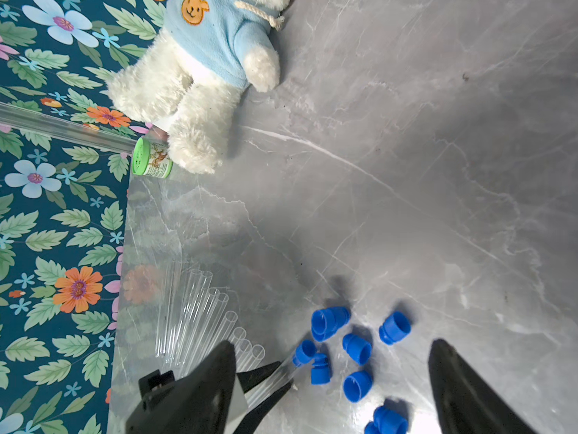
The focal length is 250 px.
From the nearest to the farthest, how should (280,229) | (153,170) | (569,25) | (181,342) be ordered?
(569,25), (280,229), (181,342), (153,170)

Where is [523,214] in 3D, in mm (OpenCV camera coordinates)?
(132, -1, 125)

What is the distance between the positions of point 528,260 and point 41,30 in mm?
727

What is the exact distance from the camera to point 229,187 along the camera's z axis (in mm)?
372

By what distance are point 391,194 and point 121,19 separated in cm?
53.7

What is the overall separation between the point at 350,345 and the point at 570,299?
0.133 metres

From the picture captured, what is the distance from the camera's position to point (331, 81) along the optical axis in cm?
24.8

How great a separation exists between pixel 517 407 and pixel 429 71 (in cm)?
20.3

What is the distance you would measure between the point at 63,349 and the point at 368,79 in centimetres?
86.2

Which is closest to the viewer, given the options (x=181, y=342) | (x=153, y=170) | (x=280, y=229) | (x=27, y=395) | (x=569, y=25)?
(x=569, y=25)

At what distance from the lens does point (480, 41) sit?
0.150 meters

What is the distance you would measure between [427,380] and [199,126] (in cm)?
32.4

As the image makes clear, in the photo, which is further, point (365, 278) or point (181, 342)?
point (181, 342)

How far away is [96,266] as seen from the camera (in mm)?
756

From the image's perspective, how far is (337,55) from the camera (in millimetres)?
245

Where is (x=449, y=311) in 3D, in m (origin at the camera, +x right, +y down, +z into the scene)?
(0.102, 0.056, 0.150)

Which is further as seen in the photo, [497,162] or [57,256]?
[57,256]

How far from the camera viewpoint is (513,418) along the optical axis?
0.056 metres

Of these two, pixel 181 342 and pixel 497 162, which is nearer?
pixel 497 162

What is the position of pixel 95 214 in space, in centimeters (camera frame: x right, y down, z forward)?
(-51.5, -0.9, 77.7)

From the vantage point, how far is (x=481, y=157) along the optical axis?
0.144m

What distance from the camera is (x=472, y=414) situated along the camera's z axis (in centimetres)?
6.3

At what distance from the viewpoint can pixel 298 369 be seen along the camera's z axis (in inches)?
9.49
